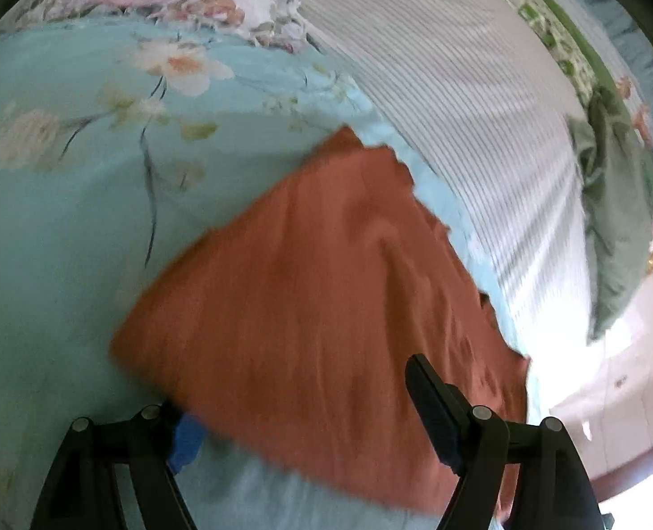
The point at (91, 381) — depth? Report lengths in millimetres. 62 millimeters.
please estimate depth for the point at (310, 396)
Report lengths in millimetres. 122 millimeters.
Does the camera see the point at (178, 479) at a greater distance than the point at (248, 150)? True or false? False.
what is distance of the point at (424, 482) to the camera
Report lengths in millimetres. 144 millimeters.
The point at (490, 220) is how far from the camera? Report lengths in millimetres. 428 millimeters.
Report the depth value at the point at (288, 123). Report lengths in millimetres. 217 millimeters.
